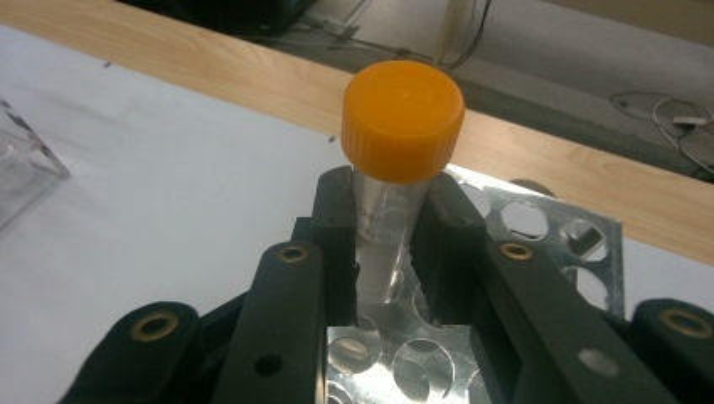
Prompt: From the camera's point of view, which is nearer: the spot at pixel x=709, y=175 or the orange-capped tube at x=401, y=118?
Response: The orange-capped tube at x=401, y=118.

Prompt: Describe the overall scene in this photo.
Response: A dark gripper holds a clear tube with an orange cap above a shiny metal rack with round holes. The rack sits on a white surface with a wood-toned strip along its far side, and some cables are visible in the background. Part of a clear object shows at the left edge.

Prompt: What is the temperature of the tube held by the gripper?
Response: The photo can't show the tube's temperature, so I can't tell.

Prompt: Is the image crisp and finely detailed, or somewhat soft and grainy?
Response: The image is somewhat soft and grainy.

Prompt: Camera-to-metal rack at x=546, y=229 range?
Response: 5.7 inches.

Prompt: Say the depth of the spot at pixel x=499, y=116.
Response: 51.5 inches.

